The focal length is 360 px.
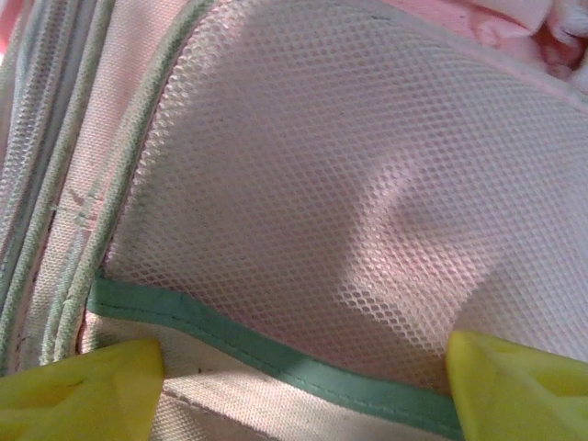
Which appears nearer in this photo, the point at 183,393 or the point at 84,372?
the point at 84,372

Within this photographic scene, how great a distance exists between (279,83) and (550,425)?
86 millimetres

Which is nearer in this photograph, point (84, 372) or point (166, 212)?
point (84, 372)

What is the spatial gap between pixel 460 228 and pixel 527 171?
0.025 m

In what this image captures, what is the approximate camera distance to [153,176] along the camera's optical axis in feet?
0.307

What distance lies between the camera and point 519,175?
0.093 meters

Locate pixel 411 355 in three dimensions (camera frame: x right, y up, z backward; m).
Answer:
(0.029, -0.034, -0.091)

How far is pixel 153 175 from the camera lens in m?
0.093

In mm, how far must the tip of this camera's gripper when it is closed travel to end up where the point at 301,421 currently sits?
20

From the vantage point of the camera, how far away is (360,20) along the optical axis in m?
0.087

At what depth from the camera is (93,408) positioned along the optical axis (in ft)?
0.217

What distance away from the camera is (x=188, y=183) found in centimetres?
9.2

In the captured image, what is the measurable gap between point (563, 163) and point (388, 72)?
0.178ft

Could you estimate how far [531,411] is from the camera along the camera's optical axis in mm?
61

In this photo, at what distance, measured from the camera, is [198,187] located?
0.301ft

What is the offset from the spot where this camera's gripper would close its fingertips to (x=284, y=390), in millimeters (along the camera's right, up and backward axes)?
(-5, -10, 0)

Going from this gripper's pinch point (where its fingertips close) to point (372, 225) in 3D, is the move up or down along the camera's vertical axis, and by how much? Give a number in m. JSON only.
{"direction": "up", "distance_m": 0.033}

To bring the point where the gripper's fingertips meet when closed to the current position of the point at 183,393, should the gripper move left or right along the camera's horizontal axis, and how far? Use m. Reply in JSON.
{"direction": "left", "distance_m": 0.034}

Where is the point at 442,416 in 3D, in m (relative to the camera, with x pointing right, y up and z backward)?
(0.037, -0.050, -0.090)

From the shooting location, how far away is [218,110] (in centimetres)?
8.9

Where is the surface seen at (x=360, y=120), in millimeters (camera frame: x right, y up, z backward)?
(16, 25, -89)

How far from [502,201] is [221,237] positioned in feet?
0.239

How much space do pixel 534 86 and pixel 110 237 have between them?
0.122m

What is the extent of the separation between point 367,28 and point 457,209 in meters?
0.050
